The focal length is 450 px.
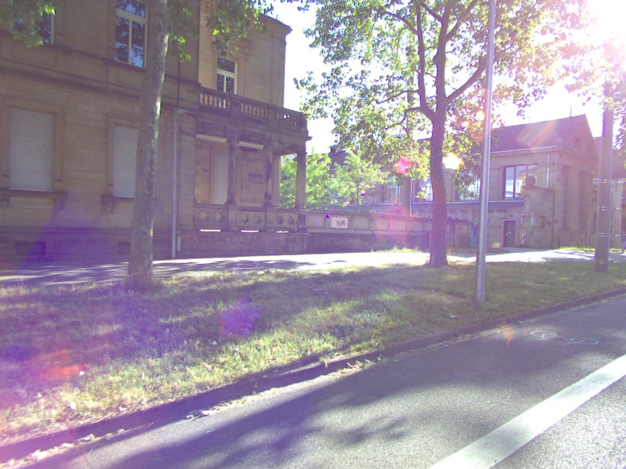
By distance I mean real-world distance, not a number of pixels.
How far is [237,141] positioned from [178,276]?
9.66 m

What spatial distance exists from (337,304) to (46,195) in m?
8.80

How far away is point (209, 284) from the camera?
29.2ft

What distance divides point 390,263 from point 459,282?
3.62 meters

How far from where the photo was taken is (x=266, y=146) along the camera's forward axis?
1690 centimetres

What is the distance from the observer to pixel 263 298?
25.1ft

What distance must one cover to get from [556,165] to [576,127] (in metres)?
3.61

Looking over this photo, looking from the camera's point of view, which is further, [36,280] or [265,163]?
[265,163]

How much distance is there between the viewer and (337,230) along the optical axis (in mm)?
19771

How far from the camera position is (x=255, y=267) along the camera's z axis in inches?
475

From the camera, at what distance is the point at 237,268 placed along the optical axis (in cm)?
1166

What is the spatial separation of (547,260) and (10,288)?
1872 centimetres

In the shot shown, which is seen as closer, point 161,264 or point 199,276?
point 199,276

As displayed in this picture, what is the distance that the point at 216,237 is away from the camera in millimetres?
15200

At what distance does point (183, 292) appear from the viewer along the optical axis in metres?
7.67

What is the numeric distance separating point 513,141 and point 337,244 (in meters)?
27.8

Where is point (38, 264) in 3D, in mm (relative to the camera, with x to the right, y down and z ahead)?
(-6791, 707, 10694)

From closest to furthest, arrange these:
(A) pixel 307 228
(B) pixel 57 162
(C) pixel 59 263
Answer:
(C) pixel 59 263 < (B) pixel 57 162 < (A) pixel 307 228

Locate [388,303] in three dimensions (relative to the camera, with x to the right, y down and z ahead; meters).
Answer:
(1.27, 1.13, 7.75)

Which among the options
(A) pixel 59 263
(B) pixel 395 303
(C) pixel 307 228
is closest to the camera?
(B) pixel 395 303

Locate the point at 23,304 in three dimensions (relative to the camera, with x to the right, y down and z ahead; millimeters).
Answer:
(-4102, 958, 6114)

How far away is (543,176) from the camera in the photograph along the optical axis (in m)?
38.1
